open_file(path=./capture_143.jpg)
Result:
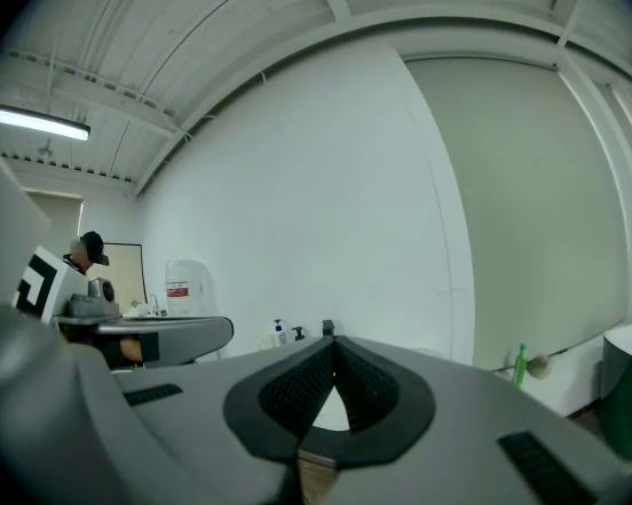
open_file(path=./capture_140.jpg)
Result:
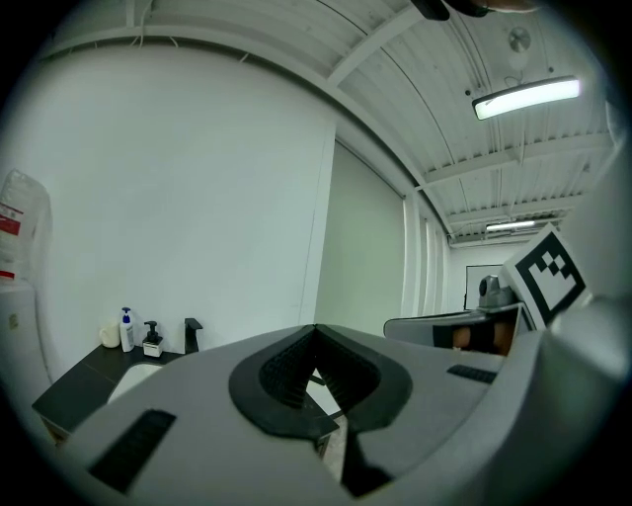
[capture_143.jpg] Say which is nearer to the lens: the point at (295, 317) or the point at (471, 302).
The point at (471, 302).
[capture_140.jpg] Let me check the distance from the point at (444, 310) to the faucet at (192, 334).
Approximately 4479 mm.
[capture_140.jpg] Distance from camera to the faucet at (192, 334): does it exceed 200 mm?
Yes.
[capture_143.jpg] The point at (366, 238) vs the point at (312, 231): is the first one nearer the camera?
Yes.
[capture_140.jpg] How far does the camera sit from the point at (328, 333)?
Approximately 94 mm.
